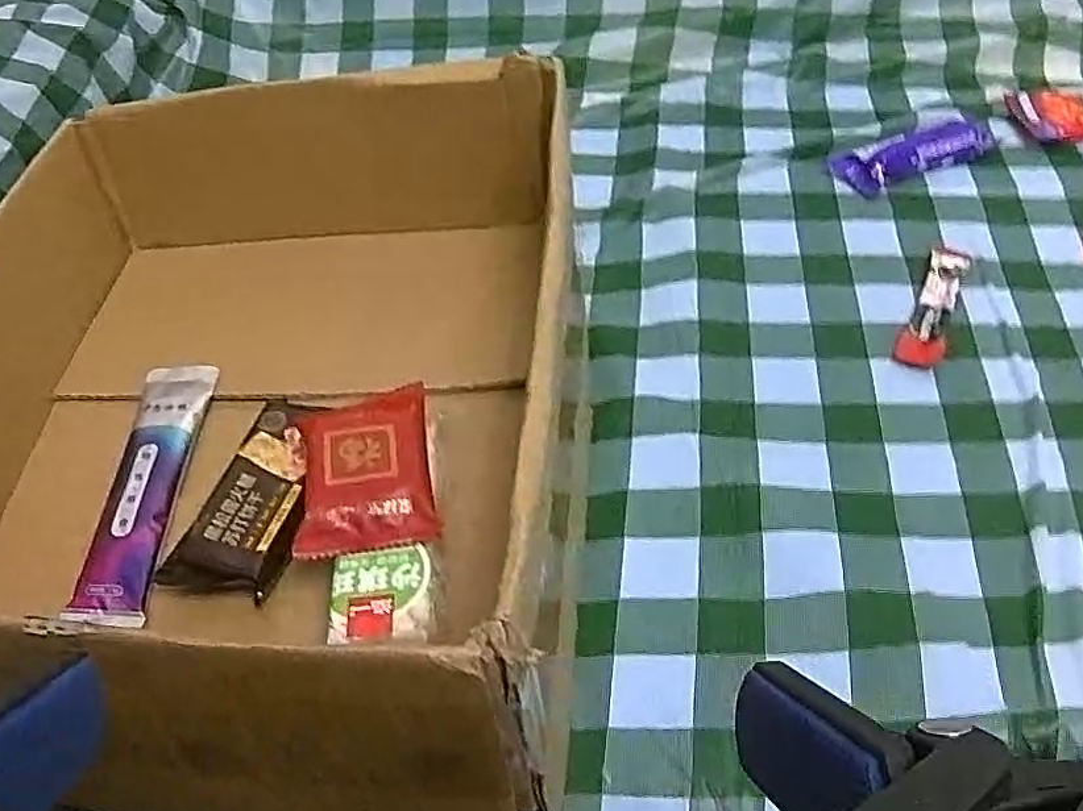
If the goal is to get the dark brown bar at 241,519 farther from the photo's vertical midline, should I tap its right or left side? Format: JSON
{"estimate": "right"}

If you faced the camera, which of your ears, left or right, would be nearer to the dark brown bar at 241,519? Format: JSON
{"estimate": "right"}

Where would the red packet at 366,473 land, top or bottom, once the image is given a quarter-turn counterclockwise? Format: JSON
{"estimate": "bottom"}

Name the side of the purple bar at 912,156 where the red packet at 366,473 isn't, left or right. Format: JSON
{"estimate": "right"}

